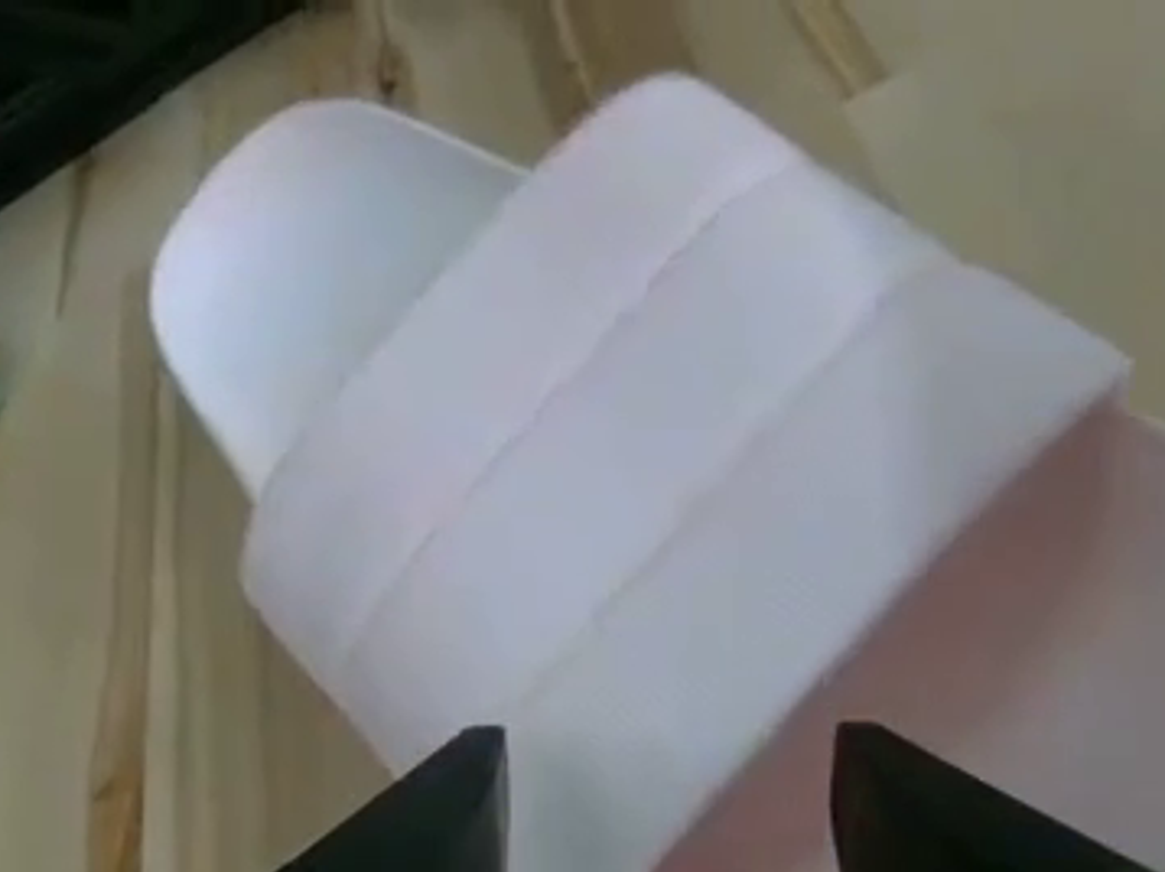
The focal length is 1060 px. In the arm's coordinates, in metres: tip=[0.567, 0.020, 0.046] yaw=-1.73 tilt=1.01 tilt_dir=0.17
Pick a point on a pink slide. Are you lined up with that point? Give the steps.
Pink slide: at (704, 473)
Where the gripper would land if lowered straight down: (688, 768)
Offset right in the picture ≈ 0.007 m
Offset up in the picture ≈ 0.030 m
Picture right, in the arm's axes = (cos(yaw), sin(yaw)) = (cos(-1.73), sin(-1.73)) = (-0.159, -0.987)
Picture up, in the arm's axes = (-sin(yaw), cos(yaw)) = (0.987, -0.159)
Move = offset right × picture right + offset up × picture up = 0.007 × (-0.159, -0.987) + 0.030 × (0.987, -0.159) = (0.028, -0.012) m
Target = tip + move = (0.567, 0.020) + (0.028, -0.012) = (0.595, 0.008) m
Length of the move = √(0.028² + (-0.012)²) = 0.030 m
Lined up (within 0.02 m)? 0.030 ≥ 0.02, so no
